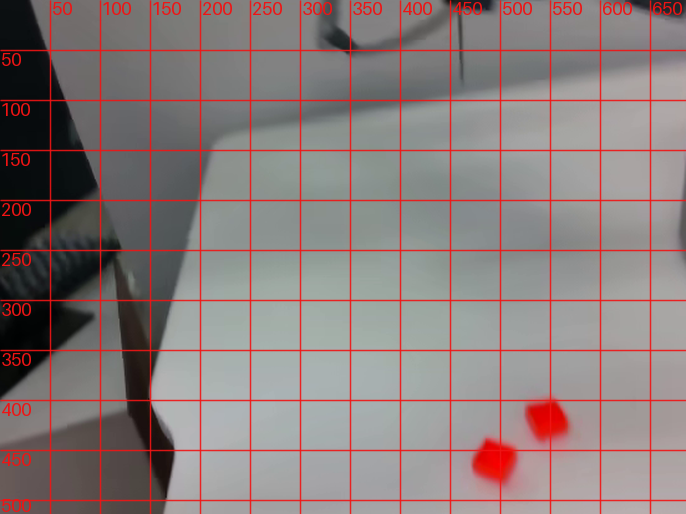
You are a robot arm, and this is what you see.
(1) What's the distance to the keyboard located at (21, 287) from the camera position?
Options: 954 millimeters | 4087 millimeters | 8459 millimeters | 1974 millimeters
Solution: 954 millimeters
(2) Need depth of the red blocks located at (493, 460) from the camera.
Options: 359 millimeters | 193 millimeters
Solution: 359 millimeters
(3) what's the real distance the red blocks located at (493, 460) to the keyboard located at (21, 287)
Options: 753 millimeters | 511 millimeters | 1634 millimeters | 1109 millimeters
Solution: 753 millimeters
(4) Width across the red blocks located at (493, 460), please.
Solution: 18 millimeters
